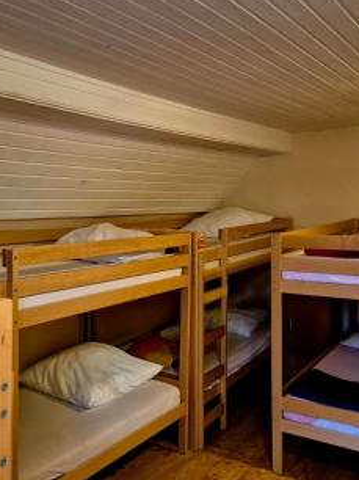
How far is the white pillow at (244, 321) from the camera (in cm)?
362.9
